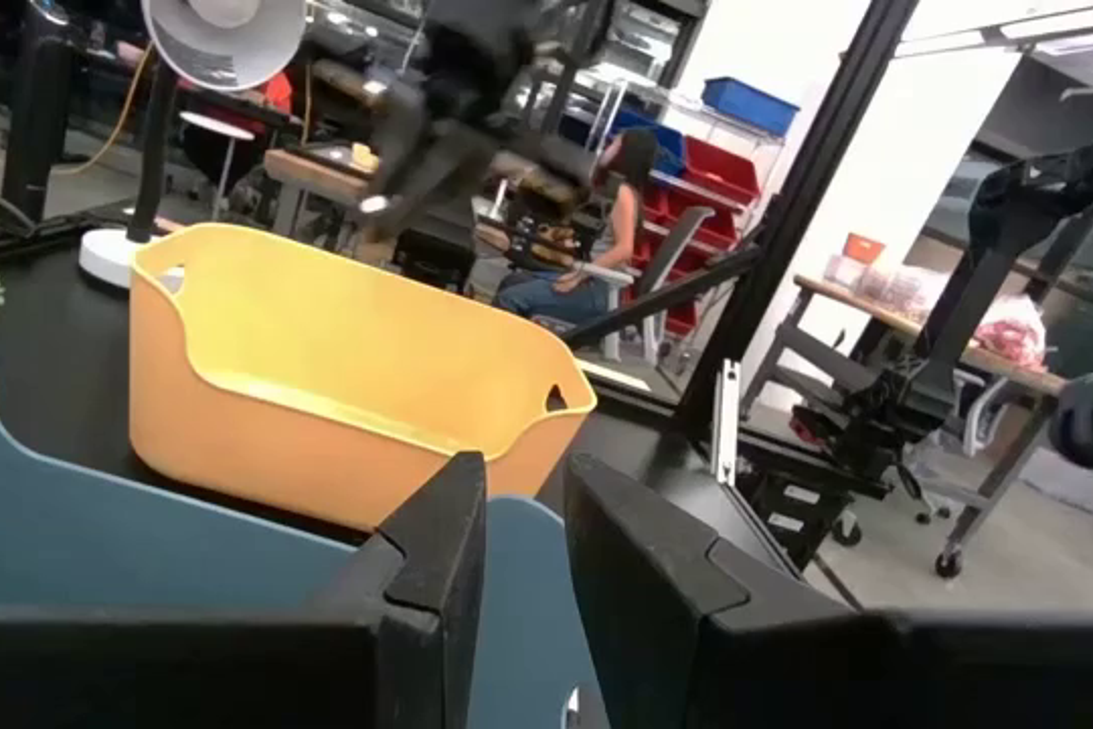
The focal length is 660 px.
In reality, the yellow bin seen at (326,373) is 26.3 centimetres wide.
The camera's distance to the yellow bin seen at (326,373) comes out to 55.7 centimetres.
